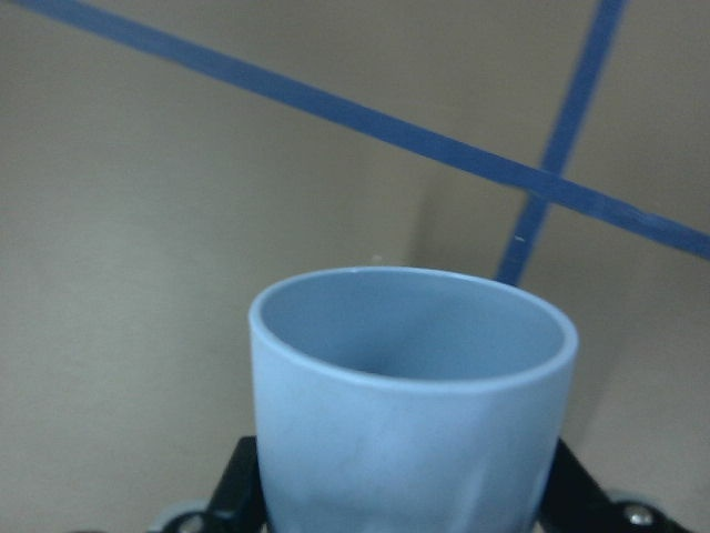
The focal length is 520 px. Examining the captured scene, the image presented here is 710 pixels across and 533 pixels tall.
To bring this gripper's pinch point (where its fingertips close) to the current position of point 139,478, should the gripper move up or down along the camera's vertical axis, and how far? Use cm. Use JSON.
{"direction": "down", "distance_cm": 3.5}

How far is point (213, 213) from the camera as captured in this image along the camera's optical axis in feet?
0.69

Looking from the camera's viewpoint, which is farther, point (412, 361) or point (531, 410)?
point (412, 361)

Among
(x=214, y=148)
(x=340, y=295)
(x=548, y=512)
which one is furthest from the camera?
(x=214, y=148)

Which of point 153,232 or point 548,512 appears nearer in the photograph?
point 548,512

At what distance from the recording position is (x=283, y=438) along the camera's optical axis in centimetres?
12.5

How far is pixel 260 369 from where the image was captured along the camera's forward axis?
0.14 meters

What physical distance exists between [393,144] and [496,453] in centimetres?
12.6

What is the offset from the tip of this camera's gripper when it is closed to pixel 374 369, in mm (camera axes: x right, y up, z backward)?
(-6, 21, -22)

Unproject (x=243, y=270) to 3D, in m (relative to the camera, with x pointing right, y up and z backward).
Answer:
(-0.047, -0.002, -0.213)

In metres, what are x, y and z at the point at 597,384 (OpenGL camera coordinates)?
(0.099, -0.049, -0.214)

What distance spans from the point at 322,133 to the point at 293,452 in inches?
5.01

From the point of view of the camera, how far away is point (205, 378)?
0.719ft

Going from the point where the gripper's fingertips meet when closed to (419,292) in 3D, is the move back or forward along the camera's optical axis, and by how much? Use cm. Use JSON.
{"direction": "forward", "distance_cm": 2.1}

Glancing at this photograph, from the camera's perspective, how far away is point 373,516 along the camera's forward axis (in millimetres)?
119

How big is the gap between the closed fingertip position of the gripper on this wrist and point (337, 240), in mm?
87

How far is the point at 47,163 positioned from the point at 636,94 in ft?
0.77

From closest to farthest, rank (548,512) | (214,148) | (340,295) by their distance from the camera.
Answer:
(548,512)
(340,295)
(214,148)

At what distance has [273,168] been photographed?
207 mm

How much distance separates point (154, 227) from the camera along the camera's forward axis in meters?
0.21

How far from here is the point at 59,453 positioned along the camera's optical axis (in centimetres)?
22.5

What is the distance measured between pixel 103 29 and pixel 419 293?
161 millimetres

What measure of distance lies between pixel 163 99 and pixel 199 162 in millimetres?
28

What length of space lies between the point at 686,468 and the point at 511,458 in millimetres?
145

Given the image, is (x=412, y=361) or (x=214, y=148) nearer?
(x=412, y=361)

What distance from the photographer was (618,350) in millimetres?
212

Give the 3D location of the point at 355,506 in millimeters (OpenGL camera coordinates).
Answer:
(0, -56, -119)
